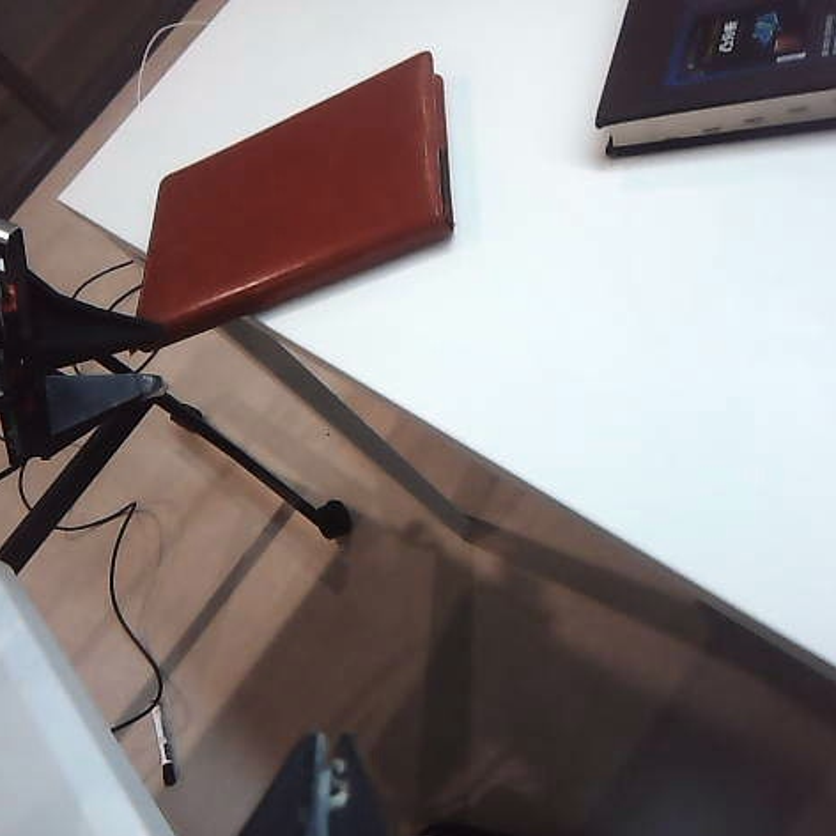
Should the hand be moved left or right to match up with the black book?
right
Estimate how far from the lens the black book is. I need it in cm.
38.5
